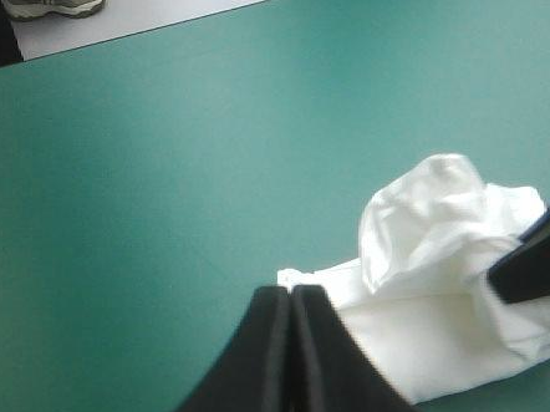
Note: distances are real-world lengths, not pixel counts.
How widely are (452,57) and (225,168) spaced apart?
26.8cm

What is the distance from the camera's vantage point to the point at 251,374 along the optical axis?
0.09 m

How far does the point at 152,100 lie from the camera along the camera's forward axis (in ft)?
2.01

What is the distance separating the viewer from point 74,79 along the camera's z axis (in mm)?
625

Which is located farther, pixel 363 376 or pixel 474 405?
pixel 474 405

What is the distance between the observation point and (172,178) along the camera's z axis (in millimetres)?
567

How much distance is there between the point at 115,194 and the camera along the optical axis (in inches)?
22.05

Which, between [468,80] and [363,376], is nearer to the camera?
[363,376]

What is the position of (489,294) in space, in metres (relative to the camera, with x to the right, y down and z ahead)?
(0.144, 0.059, 0.417)

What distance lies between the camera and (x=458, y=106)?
0.60 metres

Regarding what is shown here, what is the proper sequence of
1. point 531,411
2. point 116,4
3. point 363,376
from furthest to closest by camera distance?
point 116,4 > point 531,411 > point 363,376

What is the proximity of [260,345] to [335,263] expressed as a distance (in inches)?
17.18

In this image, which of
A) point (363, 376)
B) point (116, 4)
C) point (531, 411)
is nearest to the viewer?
point (363, 376)

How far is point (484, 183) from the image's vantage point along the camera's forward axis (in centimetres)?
56.0

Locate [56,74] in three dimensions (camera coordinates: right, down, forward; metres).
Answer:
(-0.223, -0.135, 0.629)

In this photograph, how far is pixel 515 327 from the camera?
424 millimetres

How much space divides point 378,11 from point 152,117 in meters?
0.28

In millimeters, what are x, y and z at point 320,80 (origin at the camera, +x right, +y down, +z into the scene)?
(47, -129, 622)

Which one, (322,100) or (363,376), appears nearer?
(363,376)

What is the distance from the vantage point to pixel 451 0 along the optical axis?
67.4 cm

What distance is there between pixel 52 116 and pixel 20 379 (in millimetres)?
250

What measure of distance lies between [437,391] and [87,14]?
5.035ft

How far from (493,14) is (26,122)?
0.50 m
